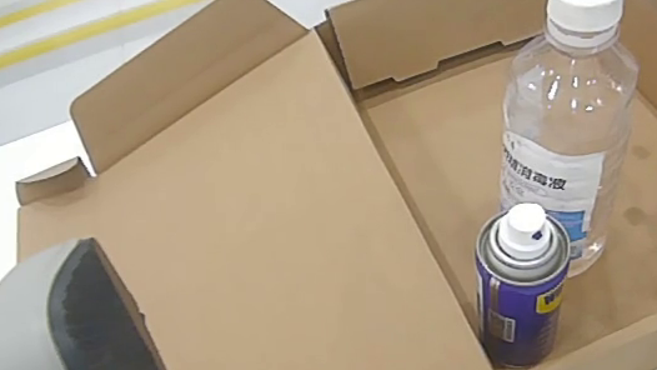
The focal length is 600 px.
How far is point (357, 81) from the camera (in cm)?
47.1
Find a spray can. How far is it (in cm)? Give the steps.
Position in the image: (522, 251)
Opposite edges: (479, 285), (562, 285)
Size in pixels = 562 − 479 = 83 px
Physical size ≈ 3.9 cm
Depth = focal length × physical size ÷ size in pixels = 600 × 3.9 ÷ 83 = 28.2 cm
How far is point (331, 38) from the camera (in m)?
0.451
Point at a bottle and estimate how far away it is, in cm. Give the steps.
Position in the image: (572, 83)
Opposite edges: (505, 109), (630, 127)
Size in pixels = √((630 − 505)² + (127 − 109)²) = 126 px
Physical size ≈ 5.9 cm
Depth = focal length × physical size ÷ size in pixels = 600 × 5.9 ÷ 126 = 28.1 cm
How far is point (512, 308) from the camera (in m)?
0.287
